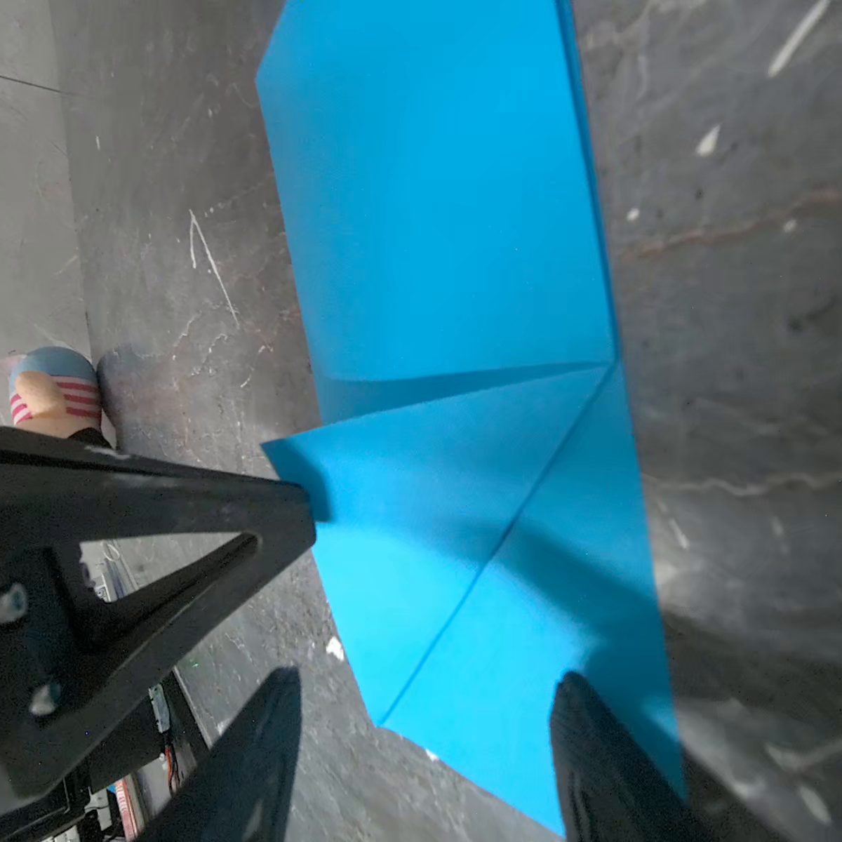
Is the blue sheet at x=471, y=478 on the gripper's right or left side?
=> Right!
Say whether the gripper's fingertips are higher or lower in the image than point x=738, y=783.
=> Higher
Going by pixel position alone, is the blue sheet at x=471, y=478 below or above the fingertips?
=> Above
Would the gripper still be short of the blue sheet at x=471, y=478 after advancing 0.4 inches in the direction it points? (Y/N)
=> Y
